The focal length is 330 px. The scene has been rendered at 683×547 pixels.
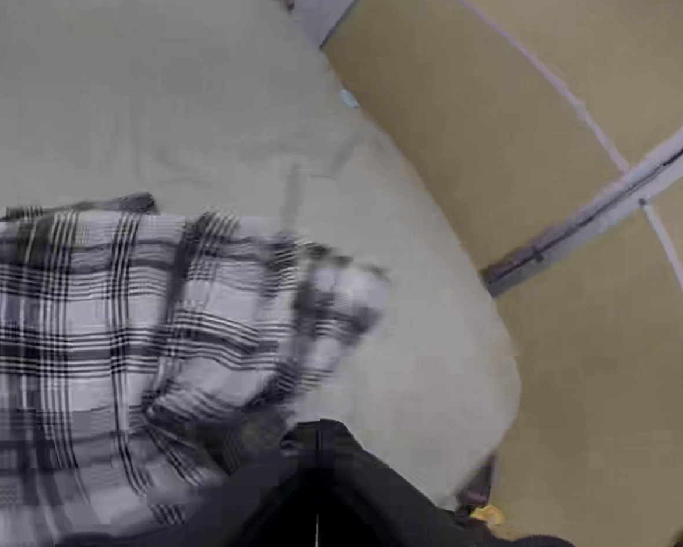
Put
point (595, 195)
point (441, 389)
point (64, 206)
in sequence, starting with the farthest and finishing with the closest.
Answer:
1. point (595, 195)
2. point (441, 389)
3. point (64, 206)

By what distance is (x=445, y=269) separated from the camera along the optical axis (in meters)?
0.358

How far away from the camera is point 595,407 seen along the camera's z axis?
56.0cm

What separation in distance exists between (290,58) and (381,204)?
0.321m

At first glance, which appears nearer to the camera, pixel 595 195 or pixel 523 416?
pixel 595 195

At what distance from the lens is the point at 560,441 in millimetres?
617

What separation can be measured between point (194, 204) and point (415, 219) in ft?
0.816

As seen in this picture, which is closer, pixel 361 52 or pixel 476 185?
pixel 476 185

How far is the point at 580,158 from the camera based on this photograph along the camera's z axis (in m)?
0.551

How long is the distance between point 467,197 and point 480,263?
0.161 m

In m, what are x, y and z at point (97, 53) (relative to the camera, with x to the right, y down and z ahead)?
(-0.261, -0.246, 0.241)

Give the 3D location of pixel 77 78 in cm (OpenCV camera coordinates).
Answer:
(-25.0, -19.4, 21.3)

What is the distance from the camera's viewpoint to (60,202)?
162 mm

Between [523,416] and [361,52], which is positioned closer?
[523,416]

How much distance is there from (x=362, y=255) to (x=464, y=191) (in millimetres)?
576

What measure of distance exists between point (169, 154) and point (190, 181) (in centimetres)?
3.4

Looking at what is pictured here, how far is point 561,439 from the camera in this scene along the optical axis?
0.615 m

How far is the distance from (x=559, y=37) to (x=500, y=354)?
2.342ft

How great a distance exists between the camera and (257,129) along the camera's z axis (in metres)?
0.310

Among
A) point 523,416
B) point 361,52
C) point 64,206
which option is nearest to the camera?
point 64,206

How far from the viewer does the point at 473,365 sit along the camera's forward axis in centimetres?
30.3

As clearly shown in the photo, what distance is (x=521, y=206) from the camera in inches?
25.97

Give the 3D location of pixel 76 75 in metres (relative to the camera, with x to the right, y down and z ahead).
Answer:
(-0.255, -0.199, 0.213)
